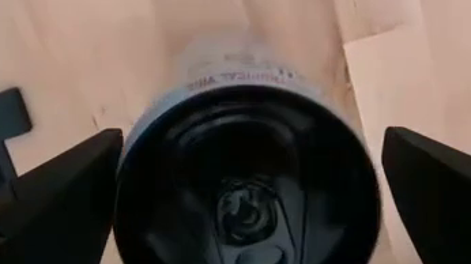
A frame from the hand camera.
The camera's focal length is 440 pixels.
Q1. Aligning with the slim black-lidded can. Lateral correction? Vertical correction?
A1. Left: 4 millimeters; down: 2 millimeters

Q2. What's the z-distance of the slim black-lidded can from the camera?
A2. 89 millimeters

